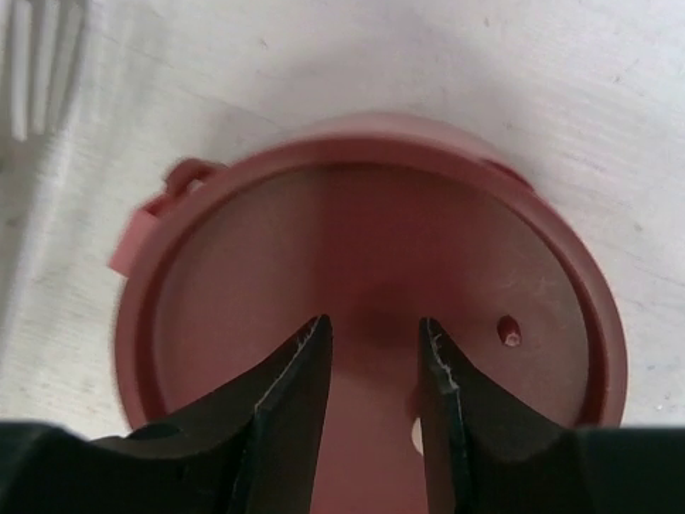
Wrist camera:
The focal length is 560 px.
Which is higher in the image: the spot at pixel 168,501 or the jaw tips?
the jaw tips

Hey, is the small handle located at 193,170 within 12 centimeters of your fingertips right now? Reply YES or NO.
YES

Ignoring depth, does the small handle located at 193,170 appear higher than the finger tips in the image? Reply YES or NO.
YES

